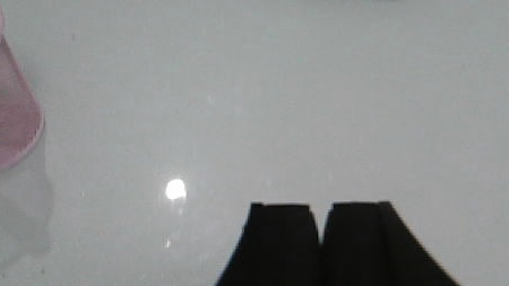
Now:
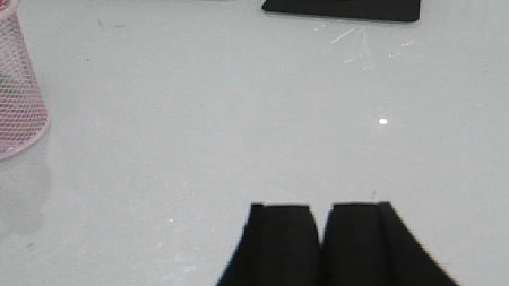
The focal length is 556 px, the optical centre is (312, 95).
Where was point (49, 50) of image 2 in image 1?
[30, 20]
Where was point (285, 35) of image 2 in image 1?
[271, 5]
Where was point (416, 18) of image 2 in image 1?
out of view
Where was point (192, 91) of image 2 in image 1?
[180, 81]
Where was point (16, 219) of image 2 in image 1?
[27, 238]
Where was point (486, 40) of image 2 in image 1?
[471, 18]
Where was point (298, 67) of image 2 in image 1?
[283, 51]
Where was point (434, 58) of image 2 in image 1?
[418, 42]
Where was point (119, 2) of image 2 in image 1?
out of view
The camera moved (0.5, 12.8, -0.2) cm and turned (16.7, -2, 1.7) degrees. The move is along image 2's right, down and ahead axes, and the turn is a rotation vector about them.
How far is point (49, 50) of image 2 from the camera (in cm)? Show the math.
In image 1: (30, 20)
Lens distortion: small
Corrected for the turn = (30, 20) rotated by (-16.7, 2, -1.7) degrees = (53, 191)
Shift in y = 191 − 50 = 141 px
Pixels from centre = 191 − 95 = 96 px
Depth = (focal length × move down − pixels from centre × move ahead) ÷ shift = (556 × 12.8 − 96 × (-0.2)) ÷ 141 = (7116.8 − (-19.2)) ÷ 141 = 7136 ÷ 141 = 50.6 cm
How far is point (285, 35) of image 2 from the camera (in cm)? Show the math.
In image 1: (271, 5)
Lens distortion: small
Corrected for the turn = (271, 5) rotated by (-16.7, 2, -1.7) degrees = (291, 169)
Shift in y = 169 − 35 = 134 px
Pixels from centre = 169 − 95 = 74 px
Depth = (focal length × move down − pixels from centre × move ahead) ÷ shift = (556 × 12.8 − 74 × (-0.2)) ÷ 134 = (7116.8 − (-14.8)) ÷ 134 = 7131.6 ÷ 134 = 53.2 cm
